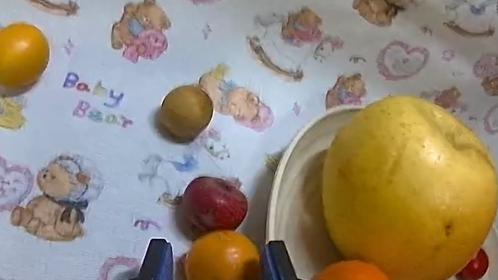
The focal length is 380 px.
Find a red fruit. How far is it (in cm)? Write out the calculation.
Pixel: (215, 204)
Edges: (181, 204), (248, 204)
Apparent size = 248 - 181 = 67 px
Physical size: about 2.6 cm
Distance from the camera = focal length * physical size / apparent size = 380 * 2.6 / 67 = 14.7 cm
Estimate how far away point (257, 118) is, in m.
0.208
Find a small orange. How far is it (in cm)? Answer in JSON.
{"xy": [223, 267], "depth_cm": 12.8}
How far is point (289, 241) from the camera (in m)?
0.166
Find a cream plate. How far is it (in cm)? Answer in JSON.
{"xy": [286, 173], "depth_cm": 16.5}
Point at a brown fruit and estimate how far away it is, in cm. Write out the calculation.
Pixel: (185, 112)
Edges: (163, 99), (208, 124)
Apparent size = sqrt((208 - 163)^2 + (124 - 99)^2) = 51 px
Physical size: about 2.3 cm
Distance from the camera = focal length * physical size / apparent size = 380 * 2.3 / 51 = 17.1 cm
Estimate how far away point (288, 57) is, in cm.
21.1
